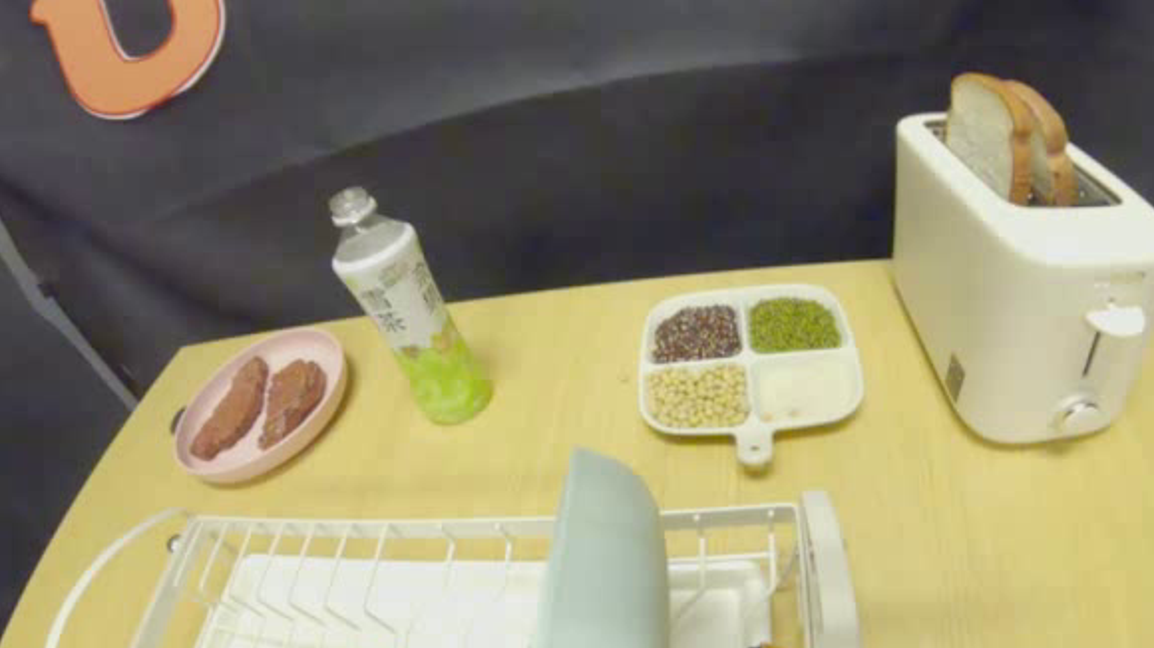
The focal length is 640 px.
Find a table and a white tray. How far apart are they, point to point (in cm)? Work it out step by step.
Table: at (1047, 575), depth ≈ 30.0 cm
White tray: at (751, 362), depth ≈ 47.5 cm
Difference across the image ≈ 21.9 cm
Depth difference = 47.5 - 30.0 = 17.5 cm
Straight-line distance = sqrt(difference across the image^2 + depth difference^2) = sqrt(21.9^2 + 17.5^2) = 28.0 cm
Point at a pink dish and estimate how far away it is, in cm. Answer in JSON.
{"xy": [265, 402], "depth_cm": 57.5}
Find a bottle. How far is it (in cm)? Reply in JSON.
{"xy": [410, 307], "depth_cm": 42.4}
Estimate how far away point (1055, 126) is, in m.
0.273
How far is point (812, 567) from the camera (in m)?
0.248
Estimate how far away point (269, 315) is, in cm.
76.1
